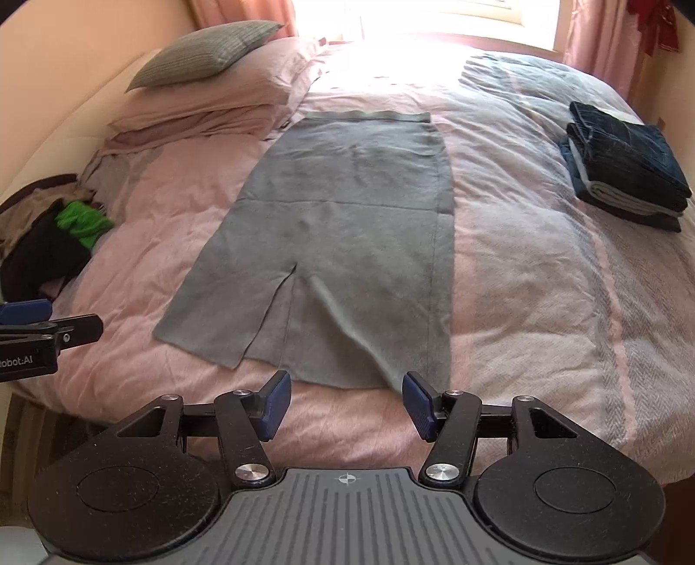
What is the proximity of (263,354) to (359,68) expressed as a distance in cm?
105.2

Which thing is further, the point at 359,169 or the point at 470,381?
the point at 359,169

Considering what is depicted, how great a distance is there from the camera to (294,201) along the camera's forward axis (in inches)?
24.02

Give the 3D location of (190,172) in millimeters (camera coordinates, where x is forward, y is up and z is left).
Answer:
(751, 349, 408)

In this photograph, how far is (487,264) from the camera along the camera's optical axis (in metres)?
0.48

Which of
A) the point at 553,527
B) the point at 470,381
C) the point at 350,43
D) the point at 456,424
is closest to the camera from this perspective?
the point at 553,527

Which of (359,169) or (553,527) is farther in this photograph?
(359,169)

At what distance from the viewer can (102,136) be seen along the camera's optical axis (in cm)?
86.2

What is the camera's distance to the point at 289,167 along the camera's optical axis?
671 millimetres

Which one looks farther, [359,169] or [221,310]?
[359,169]

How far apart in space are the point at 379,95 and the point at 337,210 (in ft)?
1.69

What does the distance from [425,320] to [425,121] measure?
571 mm

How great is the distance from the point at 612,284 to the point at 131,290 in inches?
37.06

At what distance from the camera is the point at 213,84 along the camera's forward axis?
743 millimetres

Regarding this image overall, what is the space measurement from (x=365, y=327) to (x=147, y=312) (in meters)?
0.41

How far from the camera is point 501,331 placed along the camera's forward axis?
435mm

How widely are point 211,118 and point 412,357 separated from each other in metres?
0.88

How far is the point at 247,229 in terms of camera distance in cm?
58.6

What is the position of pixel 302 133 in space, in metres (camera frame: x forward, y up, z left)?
(0.747, 0.433, 0.102)

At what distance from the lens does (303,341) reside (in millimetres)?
447

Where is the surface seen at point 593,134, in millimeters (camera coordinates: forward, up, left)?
(446, 347, -515)

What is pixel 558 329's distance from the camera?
419 mm

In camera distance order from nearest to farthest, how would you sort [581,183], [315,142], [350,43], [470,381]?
1. [470,381]
2. [581,183]
3. [315,142]
4. [350,43]
